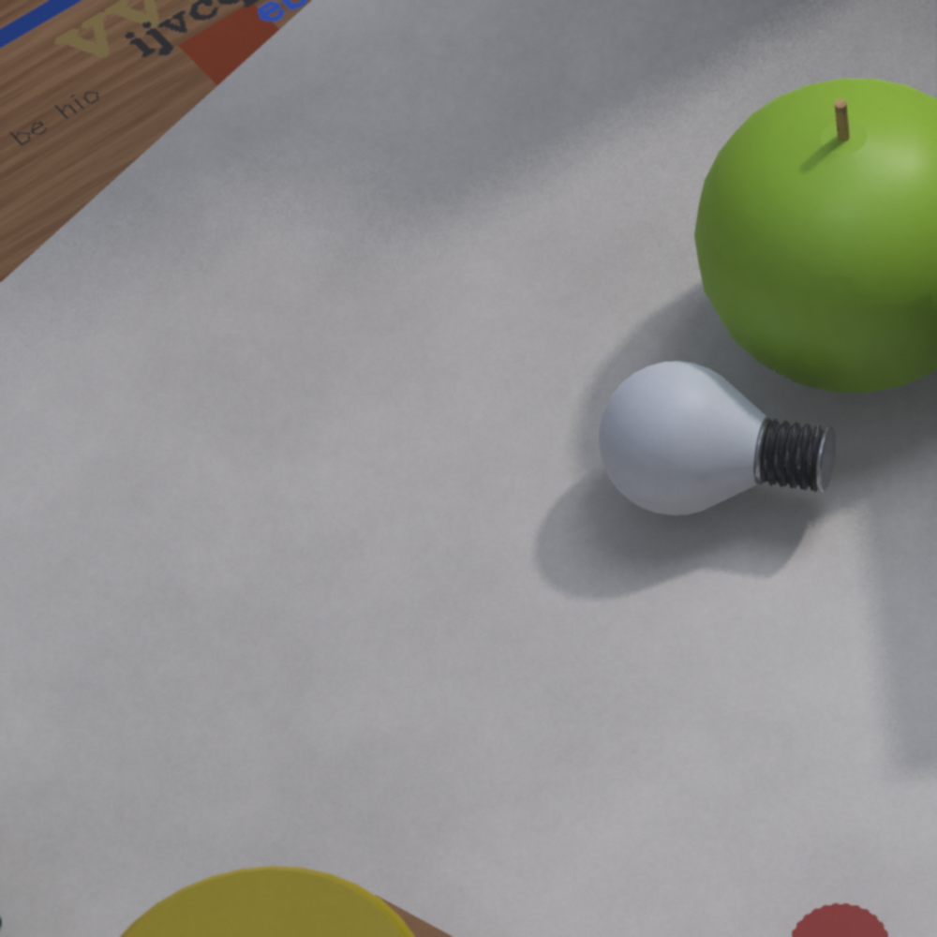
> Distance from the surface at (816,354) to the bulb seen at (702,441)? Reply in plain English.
About 30 mm apart.
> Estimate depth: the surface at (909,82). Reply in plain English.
Estimated at 928 mm.
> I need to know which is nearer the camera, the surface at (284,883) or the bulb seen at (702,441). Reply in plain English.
The surface at (284,883) sits closer.
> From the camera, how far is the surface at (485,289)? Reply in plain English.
Its depth is about 908 mm.
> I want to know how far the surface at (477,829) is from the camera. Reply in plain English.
It's roughly 822 mm from the lens.
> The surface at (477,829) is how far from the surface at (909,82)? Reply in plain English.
It comes to 214 mm.
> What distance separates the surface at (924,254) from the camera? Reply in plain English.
Looks like 833 mm.
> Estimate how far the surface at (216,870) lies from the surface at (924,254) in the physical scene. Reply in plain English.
About 188 mm, straight-line.
